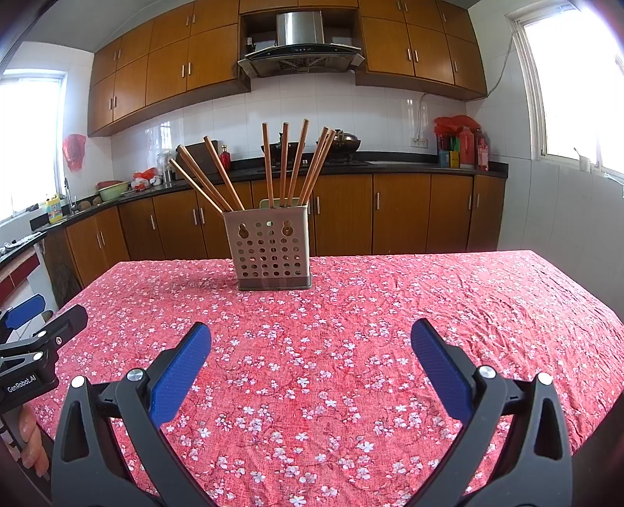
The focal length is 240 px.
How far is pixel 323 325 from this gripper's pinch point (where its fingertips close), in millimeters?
193

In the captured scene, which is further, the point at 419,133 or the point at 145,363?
the point at 419,133

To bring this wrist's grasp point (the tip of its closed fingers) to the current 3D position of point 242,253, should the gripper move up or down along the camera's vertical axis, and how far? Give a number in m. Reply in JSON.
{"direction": "up", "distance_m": 0.037}

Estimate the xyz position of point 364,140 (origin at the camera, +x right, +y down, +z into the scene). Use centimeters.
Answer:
(43.7, -93.9, 181.2)

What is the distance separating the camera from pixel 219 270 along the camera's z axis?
0.478m

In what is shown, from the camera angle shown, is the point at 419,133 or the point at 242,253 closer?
the point at 242,253

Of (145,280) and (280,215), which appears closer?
(280,215)

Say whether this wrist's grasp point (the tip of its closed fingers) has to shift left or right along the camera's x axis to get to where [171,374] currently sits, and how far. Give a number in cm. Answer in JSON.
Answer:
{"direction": "left", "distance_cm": 5.2}

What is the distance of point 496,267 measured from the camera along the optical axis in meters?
0.422

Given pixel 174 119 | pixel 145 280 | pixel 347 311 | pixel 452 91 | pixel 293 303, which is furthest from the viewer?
pixel 174 119

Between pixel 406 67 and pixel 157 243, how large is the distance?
2.253 metres

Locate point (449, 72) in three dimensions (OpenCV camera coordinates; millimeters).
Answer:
(1083, -1414, 1243)

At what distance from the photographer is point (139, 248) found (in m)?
1.538

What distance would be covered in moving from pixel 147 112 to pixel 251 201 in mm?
1350

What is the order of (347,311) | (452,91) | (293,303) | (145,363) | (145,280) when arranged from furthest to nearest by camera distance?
(452,91) > (145,280) > (293,303) > (347,311) > (145,363)

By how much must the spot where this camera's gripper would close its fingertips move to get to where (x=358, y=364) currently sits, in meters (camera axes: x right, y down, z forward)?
(0.051, 0.087, 0.114)

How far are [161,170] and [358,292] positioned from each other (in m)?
2.125

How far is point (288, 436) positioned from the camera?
6.52 inches

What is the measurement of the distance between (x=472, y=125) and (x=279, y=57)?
1628 mm

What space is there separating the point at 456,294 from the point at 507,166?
1.769 meters

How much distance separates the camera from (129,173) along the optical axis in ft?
6.000

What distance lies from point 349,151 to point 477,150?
1.061 meters

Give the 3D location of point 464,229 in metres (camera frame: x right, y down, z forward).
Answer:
(1.133, -0.181, 1.523)

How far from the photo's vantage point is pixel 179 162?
1772 mm

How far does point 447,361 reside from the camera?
0.071m

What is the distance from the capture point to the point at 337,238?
5.067 feet

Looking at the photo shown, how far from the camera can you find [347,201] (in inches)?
57.08
